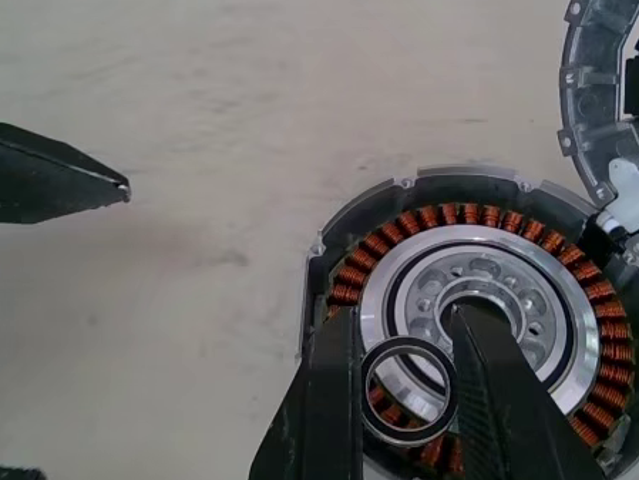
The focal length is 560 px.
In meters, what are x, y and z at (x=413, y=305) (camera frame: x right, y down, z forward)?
(0.024, 0.017, 0.142)

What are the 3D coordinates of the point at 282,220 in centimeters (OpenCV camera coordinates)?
(-1.2, -0.7, 19.3)

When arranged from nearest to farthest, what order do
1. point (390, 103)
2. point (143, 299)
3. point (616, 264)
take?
point (616, 264) → point (143, 299) → point (390, 103)

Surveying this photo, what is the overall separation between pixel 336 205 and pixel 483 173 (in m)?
0.054

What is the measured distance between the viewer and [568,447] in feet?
0.214

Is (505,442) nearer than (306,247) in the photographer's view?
Yes

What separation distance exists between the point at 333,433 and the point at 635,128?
0.117 meters

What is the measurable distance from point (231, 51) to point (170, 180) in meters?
0.079

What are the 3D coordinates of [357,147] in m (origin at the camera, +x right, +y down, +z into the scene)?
(0.015, -0.035, 0.212)

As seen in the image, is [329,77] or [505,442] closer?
[505,442]

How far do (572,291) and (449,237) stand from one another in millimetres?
35

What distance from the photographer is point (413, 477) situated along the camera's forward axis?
0.398 ft

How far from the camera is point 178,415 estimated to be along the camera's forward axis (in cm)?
15.4

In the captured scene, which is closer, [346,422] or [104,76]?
[346,422]

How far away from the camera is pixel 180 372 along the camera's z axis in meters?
0.161

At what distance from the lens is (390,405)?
12.9cm

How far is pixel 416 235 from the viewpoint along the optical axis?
15.6 centimetres

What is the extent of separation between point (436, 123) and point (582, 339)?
111 millimetres

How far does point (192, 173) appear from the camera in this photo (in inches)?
8.15

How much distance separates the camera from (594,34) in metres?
0.138

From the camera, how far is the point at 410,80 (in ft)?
0.767

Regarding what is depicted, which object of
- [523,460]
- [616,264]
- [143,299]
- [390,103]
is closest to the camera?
[523,460]
